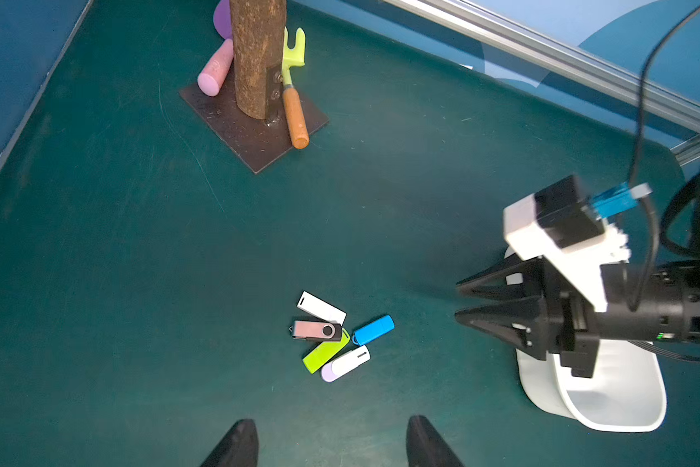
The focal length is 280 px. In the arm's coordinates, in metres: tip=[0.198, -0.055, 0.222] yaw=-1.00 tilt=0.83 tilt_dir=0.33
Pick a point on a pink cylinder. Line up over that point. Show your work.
Pink cylinder: pixel (212, 76)
Where the gripper would land: (282, 372)
Offset right in the image: about -0.105 m
Offset up in the image: about 0.311 m
Image right, in the arm's axes = (cos(yaw), sin(yaw)) = (cos(-1.00), sin(-1.00)) = (0.540, -0.841)
Image up, in the arm's axes = (-sin(yaw), cos(yaw)) = (0.841, 0.540)
Move = offset right * image right + offset up * image up = -0.105 * (0.540, -0.841) + 0.311 * (0.841, 0.540) = (0.205, 0.256) m
New position = tip + move = (0.198, -0.055) + (0.205, 0.256) = (0.403, 0.201) m
Length of the move = sqrt(0.205^2 + 0.256^2) = 0.328 m
Lined up already (within 0.02 m)? 0.328 >= 0.02, so no
